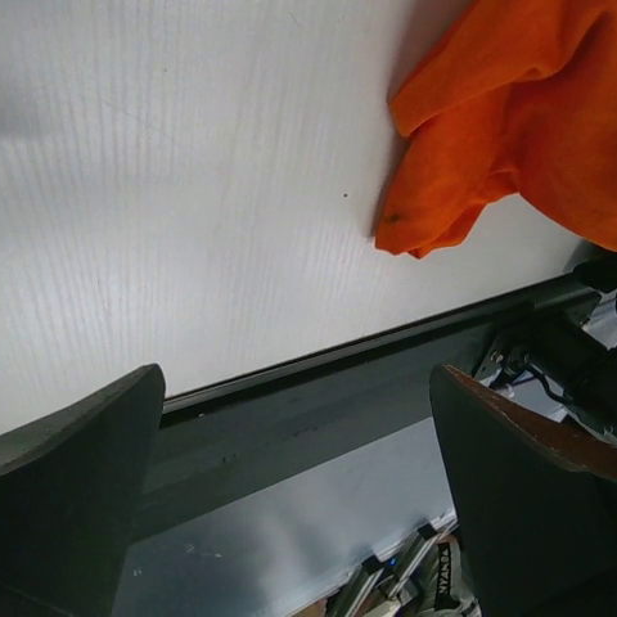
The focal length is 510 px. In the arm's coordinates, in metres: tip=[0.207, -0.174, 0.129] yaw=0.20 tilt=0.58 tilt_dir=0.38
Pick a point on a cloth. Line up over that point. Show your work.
Cloth: pixel (552, 102)
Going straight down, the gripper lands at: (150, 195)
Offset right in the image ≈ 0.177 m
Offset up in the image ≈ 0.022 m
Image right, in the arm's axes = (cos(yaw), sin(yaw)) = (cos(0.20), sin(0.20)) = (0.980, 0.199)
Image up, in the arm's axes = (-sin(yaw), cos(yaw)) = (-0.199, 0.980)
Move = offset right × image right + offset up × image up = 0.177 × (0.980, 0.199) + 0.022 × (-0.199, 0.980) = (0.169, 0.057) m
Goal = tip + move = (0.207, -0.174) + (0.169, 0.057) = (0.376, -0.117) m
Length of the move = √(0.169² + 0.057²) = 0.178 m
Lined up before moving (within 0.02 m)? 0.178 ≥ 0.02, so no
